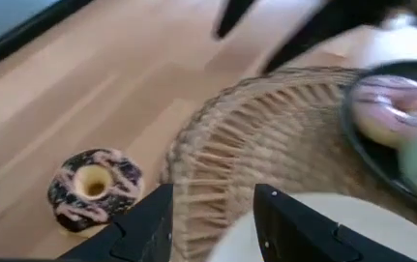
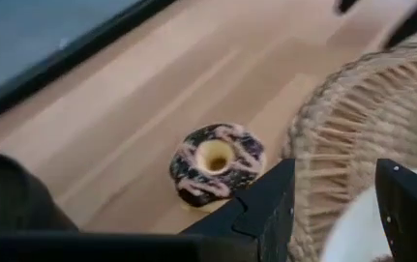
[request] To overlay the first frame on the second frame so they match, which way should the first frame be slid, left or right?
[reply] right
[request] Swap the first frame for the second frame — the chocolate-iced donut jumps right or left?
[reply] right
